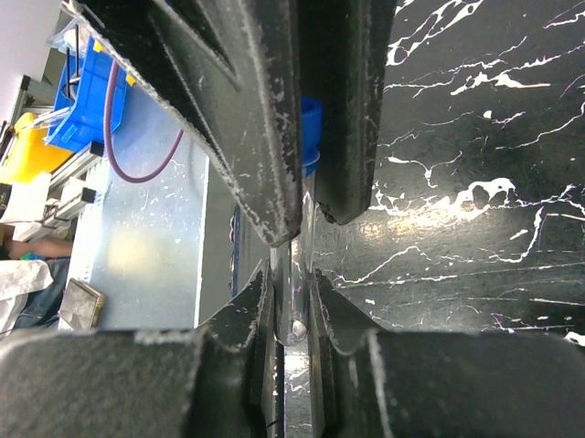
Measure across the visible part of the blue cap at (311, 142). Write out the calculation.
Physical size ≈ 1.9 cm
Endpoints: (311, 98), (311, 173)
Size in the image = 173 − 98 = 75 px
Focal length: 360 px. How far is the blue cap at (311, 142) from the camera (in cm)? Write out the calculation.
Distance = focal length × physical size ÷ size in the image = 360 × 1.9 ÷ 75 = 9.1 cm
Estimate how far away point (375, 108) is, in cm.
7.8
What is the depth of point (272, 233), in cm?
7.7
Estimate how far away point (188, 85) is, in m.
0.083
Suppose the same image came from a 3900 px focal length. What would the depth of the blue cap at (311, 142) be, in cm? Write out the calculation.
Distance = focal length × physical size ÷ size in the image = 3900 × 1.9 ÷ 75 = 98.8 cm
